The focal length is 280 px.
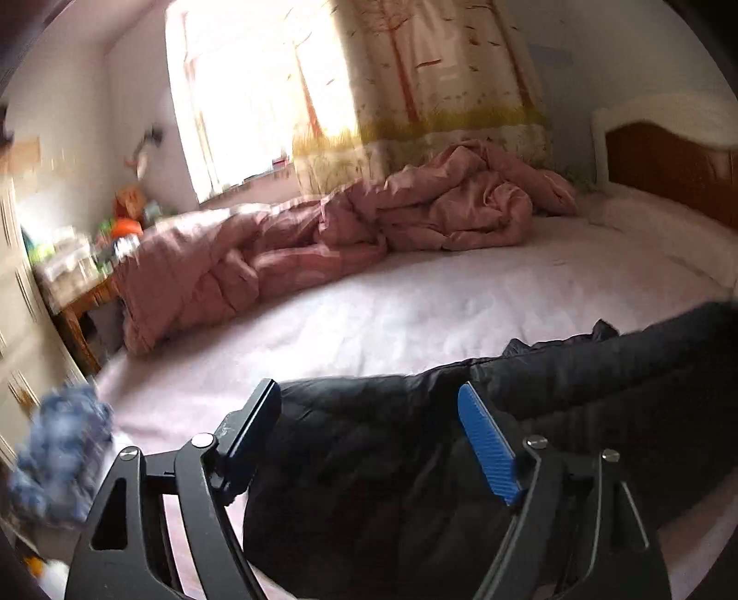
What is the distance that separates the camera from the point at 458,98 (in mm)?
855

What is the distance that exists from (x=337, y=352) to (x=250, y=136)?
1.325 meters

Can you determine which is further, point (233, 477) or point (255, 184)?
point (255, 184)

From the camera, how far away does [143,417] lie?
0.345 meters

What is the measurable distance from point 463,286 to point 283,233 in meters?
0.467

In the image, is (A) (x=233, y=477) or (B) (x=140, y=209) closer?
(A) (x=233, y=477)

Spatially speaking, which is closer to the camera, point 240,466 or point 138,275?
point 240,466

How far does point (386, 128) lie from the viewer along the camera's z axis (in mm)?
1008

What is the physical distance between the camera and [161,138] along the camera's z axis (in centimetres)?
107.7

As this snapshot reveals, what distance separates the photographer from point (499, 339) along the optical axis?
1.217 ft

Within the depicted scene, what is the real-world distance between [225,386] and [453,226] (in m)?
0.616

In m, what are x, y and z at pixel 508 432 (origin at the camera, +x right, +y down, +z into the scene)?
(0.045, 0.039, 0.076)

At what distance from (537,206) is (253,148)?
131.3cm

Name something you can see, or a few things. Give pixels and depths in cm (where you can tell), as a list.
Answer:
- cluttered table [83, 276]
- bright window [249, 93]
- patterned curtain [433, 83]: 86.6 cm
- crumpled pink duvet [415, 213]: 71.6 cm

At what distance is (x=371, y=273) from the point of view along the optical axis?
2.159 feet

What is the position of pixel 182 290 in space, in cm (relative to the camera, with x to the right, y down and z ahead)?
(-41.6, -4.1, 54.6)

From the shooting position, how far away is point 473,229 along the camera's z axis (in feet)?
2.154

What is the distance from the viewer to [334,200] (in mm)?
676
